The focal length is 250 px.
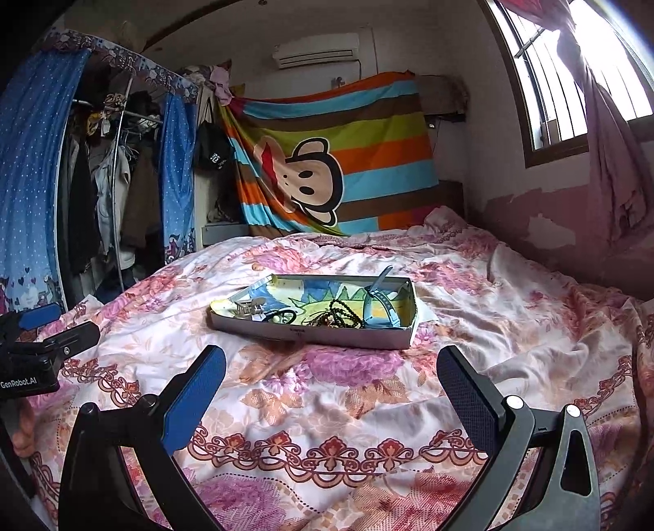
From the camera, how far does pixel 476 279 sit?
0.73 metres

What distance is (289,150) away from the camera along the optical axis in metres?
1.67

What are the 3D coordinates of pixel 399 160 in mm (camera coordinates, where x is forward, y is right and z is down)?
(1686, 532, -857)

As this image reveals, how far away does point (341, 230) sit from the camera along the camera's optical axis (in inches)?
69.87

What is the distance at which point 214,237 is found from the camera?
1597mm

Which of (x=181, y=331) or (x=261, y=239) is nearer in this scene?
(x=181, y=331)

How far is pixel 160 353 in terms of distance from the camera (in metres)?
0.32

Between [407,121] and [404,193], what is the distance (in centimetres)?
60.8

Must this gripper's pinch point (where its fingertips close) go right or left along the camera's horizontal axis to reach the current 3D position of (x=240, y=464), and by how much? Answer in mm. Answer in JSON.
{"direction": "left", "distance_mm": 76}

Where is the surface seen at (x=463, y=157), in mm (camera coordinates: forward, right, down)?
(1696, 1122, -978)

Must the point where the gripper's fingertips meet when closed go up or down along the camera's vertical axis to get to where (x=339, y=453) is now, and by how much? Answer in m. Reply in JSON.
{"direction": "down", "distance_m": 0.117}

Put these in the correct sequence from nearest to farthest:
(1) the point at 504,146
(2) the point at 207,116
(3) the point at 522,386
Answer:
(3) the point at 522,386 → (1) the point at 504,146 → (2) the point at 207,116

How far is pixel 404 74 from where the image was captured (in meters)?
1.54

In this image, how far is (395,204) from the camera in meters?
1.75

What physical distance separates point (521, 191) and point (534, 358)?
1.22 metres

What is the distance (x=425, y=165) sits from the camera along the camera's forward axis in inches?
65.14

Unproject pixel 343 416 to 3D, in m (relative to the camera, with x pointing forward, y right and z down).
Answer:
(0.227, 0.016, 0.144)

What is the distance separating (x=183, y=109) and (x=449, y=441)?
1.84 m

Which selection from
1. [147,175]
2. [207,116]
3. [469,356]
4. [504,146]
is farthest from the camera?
[207,116]

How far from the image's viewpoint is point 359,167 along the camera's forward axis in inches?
68.03

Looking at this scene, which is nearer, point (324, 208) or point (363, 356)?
point (363, 356)

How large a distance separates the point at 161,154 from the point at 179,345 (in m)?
1.30

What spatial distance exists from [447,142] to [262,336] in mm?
2078

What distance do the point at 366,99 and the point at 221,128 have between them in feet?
3.70

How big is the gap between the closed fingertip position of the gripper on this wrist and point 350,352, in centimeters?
22.2

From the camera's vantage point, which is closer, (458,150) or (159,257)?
(159,257)

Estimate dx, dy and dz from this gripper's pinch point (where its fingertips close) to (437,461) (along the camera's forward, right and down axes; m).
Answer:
(0.012, 0.083, 0.108)
